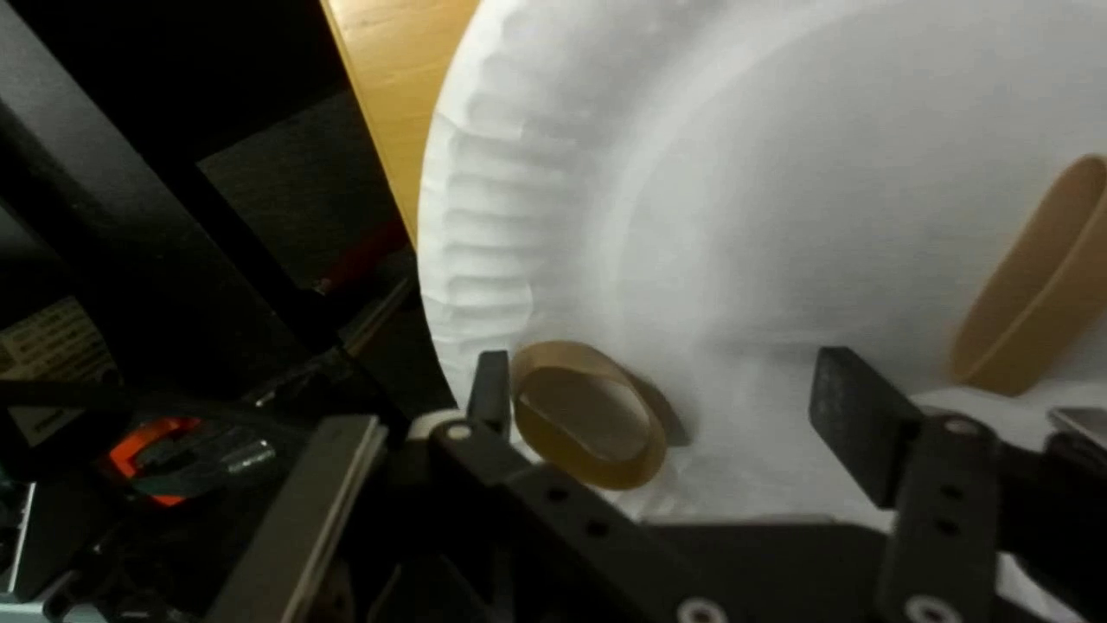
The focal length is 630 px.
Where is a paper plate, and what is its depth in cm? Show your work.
Pixel: (736, 178)
Edge pixels: (419, 257), (1001, 257)
Size in the image = 1001 - 419 = 582 px
True size: about 13.6 cm
Distance = focal length * true size / size in the image = 630 * 13.6 / 582 = 14.7 cm
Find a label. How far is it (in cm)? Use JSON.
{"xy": [52, 344], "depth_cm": 17.0}
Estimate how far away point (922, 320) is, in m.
0.153
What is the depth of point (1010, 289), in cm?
14.4
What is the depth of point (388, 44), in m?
0.148
